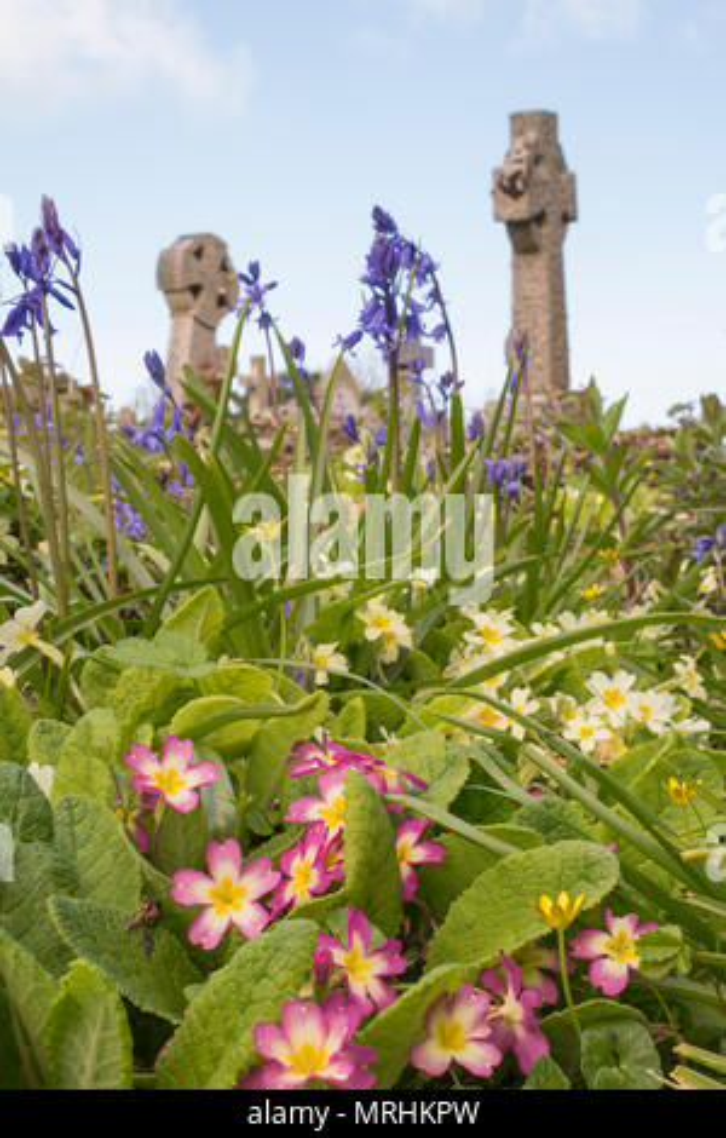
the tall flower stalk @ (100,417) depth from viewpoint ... 811mm
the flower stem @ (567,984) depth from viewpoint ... 546mm
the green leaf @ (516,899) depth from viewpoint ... 560mm
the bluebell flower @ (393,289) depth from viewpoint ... 931mm
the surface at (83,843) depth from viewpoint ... 580mm
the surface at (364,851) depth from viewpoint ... 563mm
